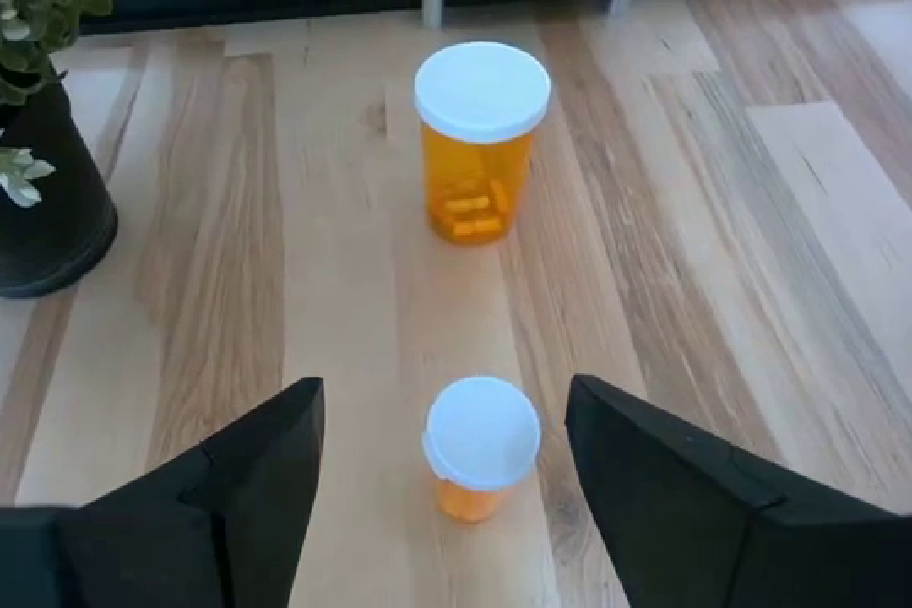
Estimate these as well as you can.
Is the small orange medicine bottle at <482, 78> left of the robot's gripper in this frame?
No

right or left: which way should the dark pot at <21, 250> be moved, in this photo, to come into line with the gripper?
right

Considering only the vertical axis of the image, is the dark pot at <21, 250> down or up from the small orange medicine bottle?
down

Would the gripper's fingertips stop short of the dark pot at <21, 250> on a forward move of 20 cm?
No

